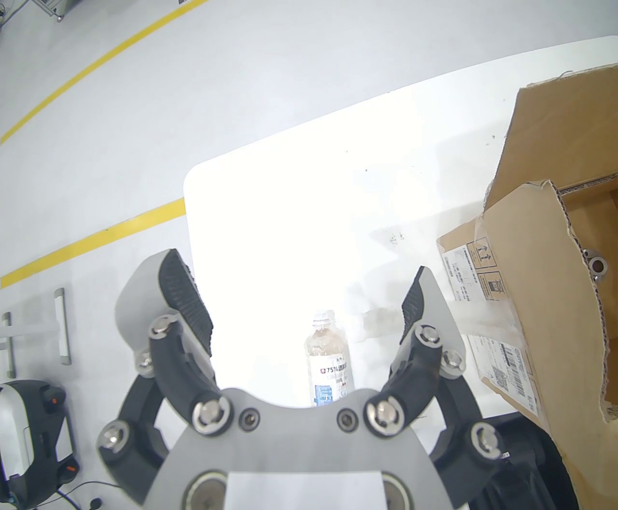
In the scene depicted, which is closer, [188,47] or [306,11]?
[306,11]

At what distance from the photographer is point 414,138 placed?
0.412m

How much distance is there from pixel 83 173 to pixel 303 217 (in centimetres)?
183.0

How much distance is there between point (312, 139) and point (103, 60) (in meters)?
2.205

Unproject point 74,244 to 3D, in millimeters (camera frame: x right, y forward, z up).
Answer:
(-1453, 1401, 83)

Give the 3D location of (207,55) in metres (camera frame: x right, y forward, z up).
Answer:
(-0.553, 1.304, 1.203)

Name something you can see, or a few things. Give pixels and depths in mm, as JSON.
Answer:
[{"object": "bottle", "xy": [328, 358], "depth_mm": 347}]

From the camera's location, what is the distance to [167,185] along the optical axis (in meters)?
1.273

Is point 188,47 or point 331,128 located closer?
point 331,128

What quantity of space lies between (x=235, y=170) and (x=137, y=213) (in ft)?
3.744

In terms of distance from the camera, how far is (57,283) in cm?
140.7

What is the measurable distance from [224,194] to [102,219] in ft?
4.516

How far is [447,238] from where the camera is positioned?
1.122 ft

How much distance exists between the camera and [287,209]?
455 millimetres

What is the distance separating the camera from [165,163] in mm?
1291

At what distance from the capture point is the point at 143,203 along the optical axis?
1.300m

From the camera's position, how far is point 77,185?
1447mm

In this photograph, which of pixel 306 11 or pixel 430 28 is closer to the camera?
pixel 430 28
